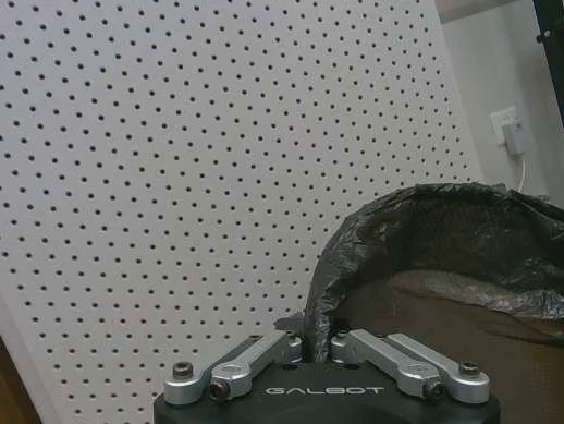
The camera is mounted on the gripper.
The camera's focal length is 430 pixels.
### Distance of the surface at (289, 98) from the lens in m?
The z-distance from the camera to the surface at (289, 98) is 0.431 m.

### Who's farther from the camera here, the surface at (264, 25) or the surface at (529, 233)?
Depth comparison of the surface at (264, 25) and the surface at (529, 233): the farther is the surface at (264, 25).

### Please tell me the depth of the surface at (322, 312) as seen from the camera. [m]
The z-distance from the camera to the surface at (322, 312) is 0.206 m.

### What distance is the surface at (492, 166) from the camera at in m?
From the viewpoint of this photo, the surface at (492, 166) is 1.114 m away.

